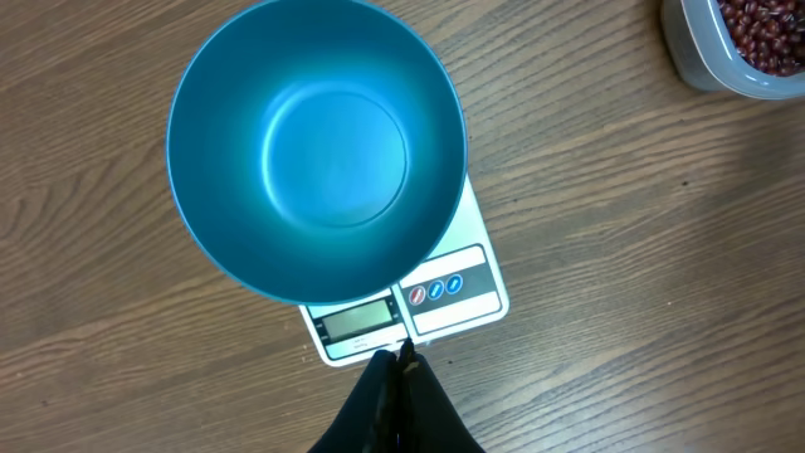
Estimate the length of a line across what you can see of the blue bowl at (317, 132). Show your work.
Actual span ≈ 16.6 cm
Edge pixels: (167, 151), (467, 151)
Apparent span = 467 - 167 = 300 px
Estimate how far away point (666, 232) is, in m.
0.301
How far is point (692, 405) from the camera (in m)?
0.311
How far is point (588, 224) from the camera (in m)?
0.306
